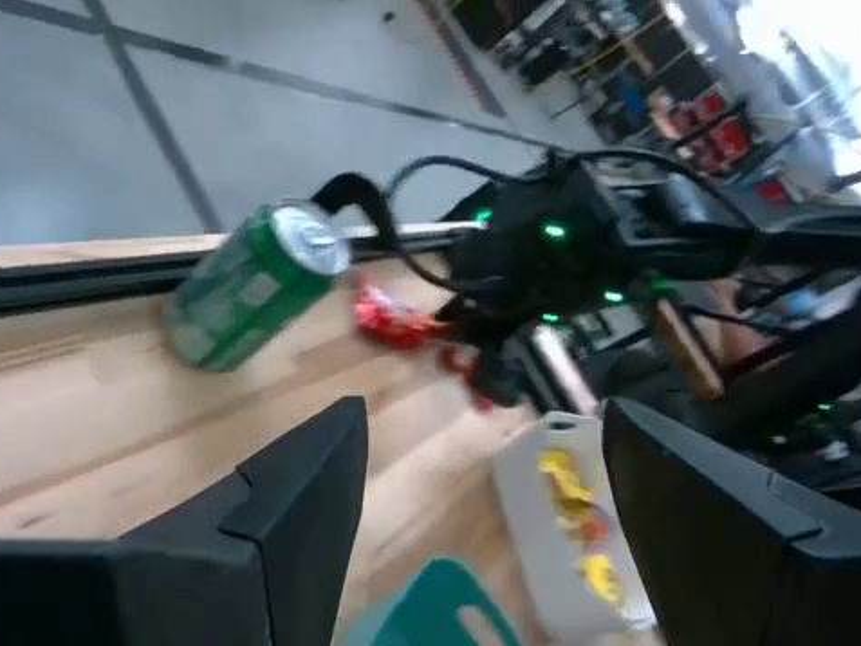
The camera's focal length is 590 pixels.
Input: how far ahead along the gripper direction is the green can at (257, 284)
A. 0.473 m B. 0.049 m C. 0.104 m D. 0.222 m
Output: D. 0.222 m
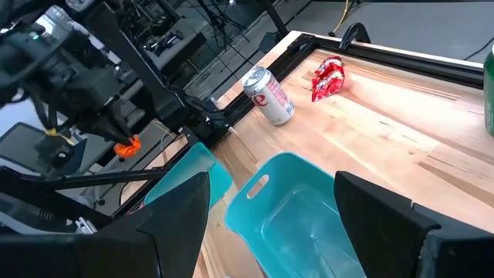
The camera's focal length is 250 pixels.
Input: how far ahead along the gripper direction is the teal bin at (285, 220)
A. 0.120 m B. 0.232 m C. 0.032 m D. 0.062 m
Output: B. 0.232 m
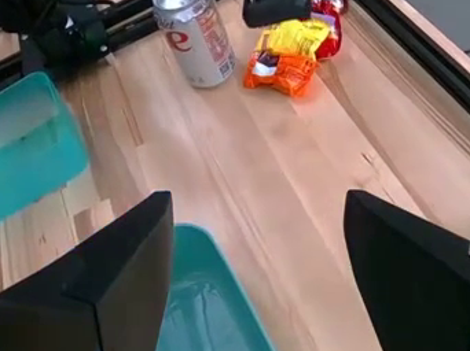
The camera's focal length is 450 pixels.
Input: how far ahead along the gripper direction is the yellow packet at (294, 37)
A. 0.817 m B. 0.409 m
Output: B. 0.409 m
